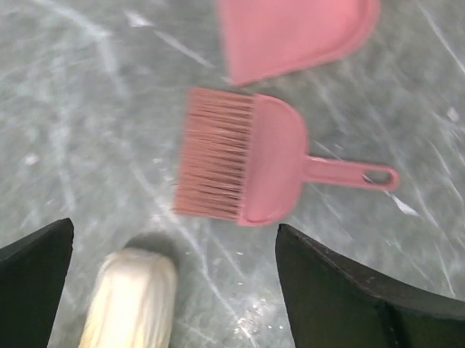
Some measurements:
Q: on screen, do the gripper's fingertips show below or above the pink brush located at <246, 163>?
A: The gripper's fingertips appear below the pink brush located at <246, 163> in the photo.
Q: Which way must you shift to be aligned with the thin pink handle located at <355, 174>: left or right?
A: Right, no doubt.
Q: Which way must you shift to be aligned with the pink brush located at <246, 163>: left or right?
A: Right, no doubt.
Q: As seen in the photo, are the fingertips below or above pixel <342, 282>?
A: In the photo, the fingertips are above pixel <342, 282>.
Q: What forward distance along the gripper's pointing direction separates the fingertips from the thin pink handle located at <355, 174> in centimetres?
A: About 13.2 cm along the axis.
